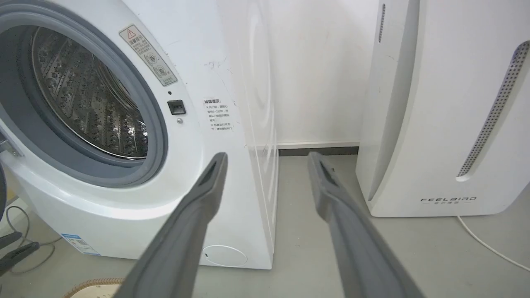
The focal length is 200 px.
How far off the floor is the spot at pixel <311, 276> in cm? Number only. 0.0
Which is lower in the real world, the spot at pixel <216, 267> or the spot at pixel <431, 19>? spot at pixel <216, 267>
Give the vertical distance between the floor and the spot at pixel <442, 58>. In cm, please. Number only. 47.9
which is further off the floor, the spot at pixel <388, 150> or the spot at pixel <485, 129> spot at pixel <485, 129>
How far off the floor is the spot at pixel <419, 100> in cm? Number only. 40.4
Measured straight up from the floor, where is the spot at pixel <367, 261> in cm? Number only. 52.7
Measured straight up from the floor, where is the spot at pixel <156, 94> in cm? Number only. 50.6
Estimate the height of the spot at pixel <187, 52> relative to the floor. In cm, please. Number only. 55.7
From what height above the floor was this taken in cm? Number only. 59.2
